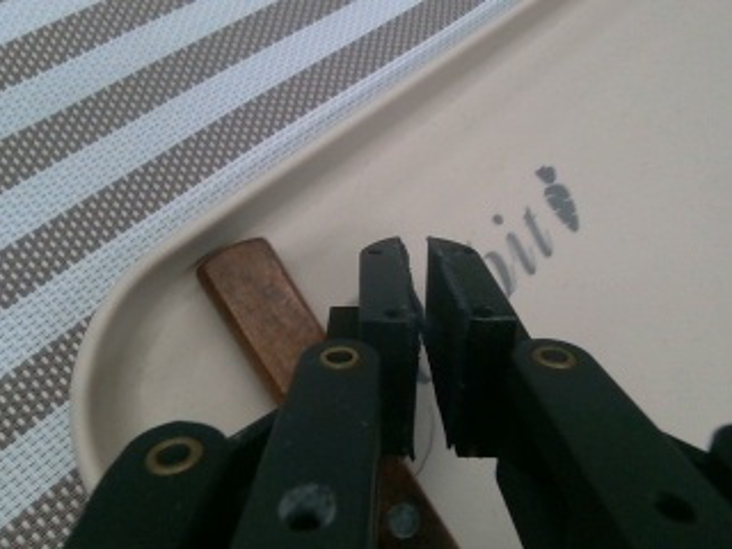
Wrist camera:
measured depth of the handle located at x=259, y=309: 10 cm
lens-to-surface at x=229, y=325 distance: 10 cm
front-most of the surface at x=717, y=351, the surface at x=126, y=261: the surface at x=126, y=261
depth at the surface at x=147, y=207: 11 cm
